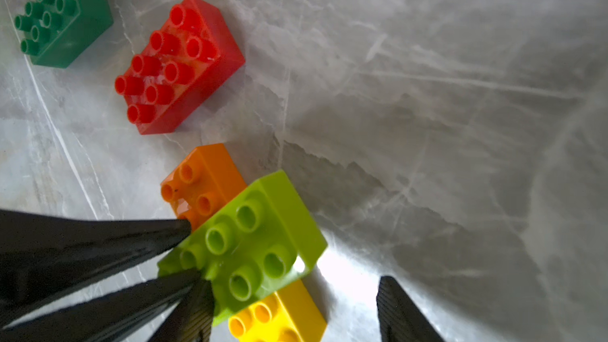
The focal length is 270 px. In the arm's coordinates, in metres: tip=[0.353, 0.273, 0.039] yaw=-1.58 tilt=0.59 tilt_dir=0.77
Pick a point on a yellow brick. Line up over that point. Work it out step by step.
Yellow brick: pixel (280, 339)
Spot straight below the gripper: (319, 255)
Error right in the image ≈ -0.010 m
Error up in the image ≈ -0.026 m
Image right, in the arm's axes = (cos(yaw), sin(yaw)) = (cos(-1.58), sin(-1.58)) = (-0.009, -1.000)
Image up, in the arm's axes = (-sin(yaw), cos(yaw)) = (1.000, -0.009)
Move = error right × image right + error up × image up = -0.010 × (-0.009, -1.000) + (-0.026) × (1.000, -0.009) = (-0.026, 0.010) m
Goal = tip + move = (0.353, 0.273) + (-0.026, 0.010) = (0.327, 0.283) m
Length of the move = √((-0.026)² + 0.010²) = 0.028 m
Lined up before moving (within 0.02 m)? 0.028 ≥ 0.02, so no
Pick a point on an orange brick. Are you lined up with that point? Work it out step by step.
Orange brick: pixel (205, 172)
Spot straight below the gripper: (319, 255)
Error right in the image ≈ -0.048 m
Error up in the image ≈ 0.036 m
Image right, in the arm's axes = (cos(yaw), sin(yaw)) = (cos(-1.58), sin(-1.58)) = (-0.009, -1.000)
Image up, in the arm's axes = (-sin(yaw), cos(yaw)) = (1.000, -0.009)
Move = error right × image right + error up × image up = -0.048 × (-0.009, -1.000) + 0.036 × (1.000, -0.009) = (0.036, 0.048) m
Goal = tip + move = (0.353, 0.273) + (0.036, 0.048) = (0.389, 0.321) m
Length of the move = √(0.036² + 0.048²) = 0.060 m
Lined up (within 0.02 m)? 0.060 ≥ 0.02, so no
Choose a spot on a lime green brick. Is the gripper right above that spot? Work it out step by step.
Lime green brick: pixel (259, 235)
Spot straight below the gripper: (319, 255)
Error right in the image ≈ -0.008 m
Error up in the image ≈ 0.021 m
Image right, in the arm's axes = (cos(yaw), sin(yaw)) = (cos(-1.58), sin(-1.58)) = (-0.009, -1.000)
Image up, in the arm's axes = (-sin(yaw), cos(yaw)) = (1.000, -0.009)
Move = error right × image right + error up × image up = -0.008 × (-0.009, -1.000) + 0.021 × (1.000, -0.009) = (0.021, 0.008) m
Goal = tip + move = (0.353, 0.273) + (0.021, 0.008) = (0.374, 0.281) m
Length of the move = √(0.021² + 0.008²) = 0.022 m
Lined up (within 0.02 m)? 0.022 ≥ 0.02, so no
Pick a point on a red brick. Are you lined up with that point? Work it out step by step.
Red brick: pixel (179, 63)
Spot straight below the gripper: (319, 255)
Error right in the image ≈ -0.061 m
Error up in the image ≈ 0.081 m
Image right, in the arm's axes = (cos(yaw), sin(yaw)) = (cos(-1.58), sin(-1.58)) = (-0.009, -1.000)
Image up, in the arm's axes = (-sin(yaw), cos(yaw)) = (1.000, -0.009)
Move = error right × image right + error up × image up = -0.061 × (-0.009, -1.000) + 0.081 × (1.000, -0.009) = (0.082, 0.060) m
Goal = tip + move = (0.353, 0.273) + (0.082, 0.060) = (0.435, 0.333) m
Length of the move = √(0.082² + 0.060²) = 0.102 m
Lined up (within 0.02 m)? 0.102 ≥ 0.02, so no
